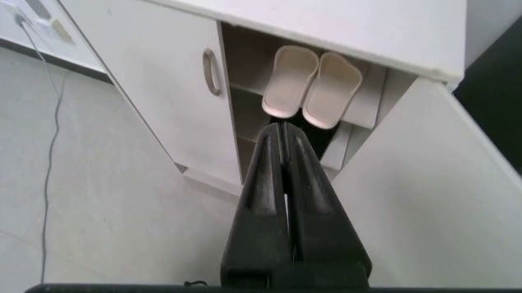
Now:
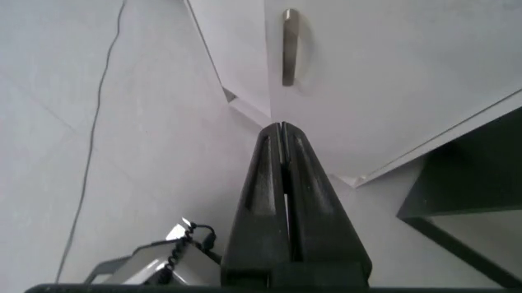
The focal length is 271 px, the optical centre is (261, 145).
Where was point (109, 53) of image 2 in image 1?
[50, 150]
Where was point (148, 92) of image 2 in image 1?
[99, 180]
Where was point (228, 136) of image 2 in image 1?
[188, 204]
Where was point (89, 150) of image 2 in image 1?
[42, 255]
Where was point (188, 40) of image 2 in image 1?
[131, 123]
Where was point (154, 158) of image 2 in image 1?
[117, 244]
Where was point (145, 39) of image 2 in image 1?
[87, 130]
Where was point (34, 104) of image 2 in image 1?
out of view
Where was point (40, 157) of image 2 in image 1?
out of view
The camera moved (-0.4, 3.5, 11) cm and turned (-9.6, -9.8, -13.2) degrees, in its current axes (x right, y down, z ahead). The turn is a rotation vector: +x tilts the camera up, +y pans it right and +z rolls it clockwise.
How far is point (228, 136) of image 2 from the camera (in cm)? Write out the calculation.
In image 1: (188, 204)
Lens distortion: small
Without the rotation = (188, 204) rotated by (9.6, 9.8, 13.2) degrees = (231, 145)
Disparity in y = 145 - 136 = 9 px, too small to triangulate
Estimated depth ≈ 103.6 cm
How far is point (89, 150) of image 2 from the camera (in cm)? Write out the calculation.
In image 1: (42, 255)
Lens distortion: small
Without the rotation = (42, 255) rotated by (9.6, 9.8, 13.2) degrees = (104, 157)
Disparity in x = 104 - 89 = 15 px
Pixels from centre = 104 - 261 = -157 px
Depth = (focal length · move right - pixels from centre · move ahead) / disparity = (271 · (-0.4) - (-157) · 11) / 15 = (-108.4 - (-1727)) / 15 = 1618.6 / 15 = 107.9 cm
